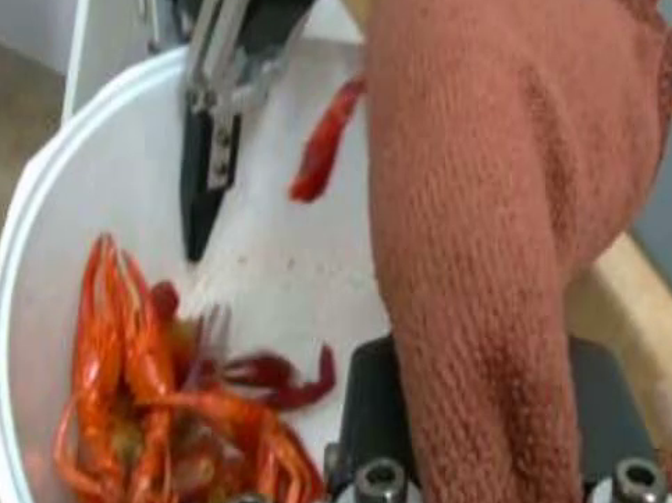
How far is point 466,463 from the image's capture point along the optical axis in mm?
89

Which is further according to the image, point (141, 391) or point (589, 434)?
point (141, 391)

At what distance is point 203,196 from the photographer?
31.6 centimetres

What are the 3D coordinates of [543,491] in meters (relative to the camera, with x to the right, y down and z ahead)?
(0.028, 0.024, 0.088)

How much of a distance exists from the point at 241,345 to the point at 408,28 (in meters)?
0.230

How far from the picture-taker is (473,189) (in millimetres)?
102

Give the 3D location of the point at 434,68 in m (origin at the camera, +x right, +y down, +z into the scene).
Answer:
(0.017, -0.023, 0.114)

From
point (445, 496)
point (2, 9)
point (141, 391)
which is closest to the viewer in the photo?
point (445, 496)

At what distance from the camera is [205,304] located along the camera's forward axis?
0.335m

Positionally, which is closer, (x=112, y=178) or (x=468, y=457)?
(x=468, y=457)

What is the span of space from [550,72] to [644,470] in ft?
0.186

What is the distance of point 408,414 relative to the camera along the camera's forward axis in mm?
99

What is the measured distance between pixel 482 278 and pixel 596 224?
1.80 inches

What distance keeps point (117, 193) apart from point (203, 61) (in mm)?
53

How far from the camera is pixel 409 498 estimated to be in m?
0.093

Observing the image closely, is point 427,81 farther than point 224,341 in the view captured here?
No

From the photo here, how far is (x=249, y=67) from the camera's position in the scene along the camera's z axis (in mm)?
291

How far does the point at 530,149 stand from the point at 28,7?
1.393 metres

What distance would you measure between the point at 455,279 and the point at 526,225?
13 mm

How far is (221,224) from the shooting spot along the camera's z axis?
13.35 inches

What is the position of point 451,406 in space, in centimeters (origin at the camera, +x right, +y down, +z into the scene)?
(1.6, 1.6, 9.2)

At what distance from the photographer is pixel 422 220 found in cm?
10.4

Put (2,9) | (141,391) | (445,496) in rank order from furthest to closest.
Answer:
(2,9), (141,391), (445,496)
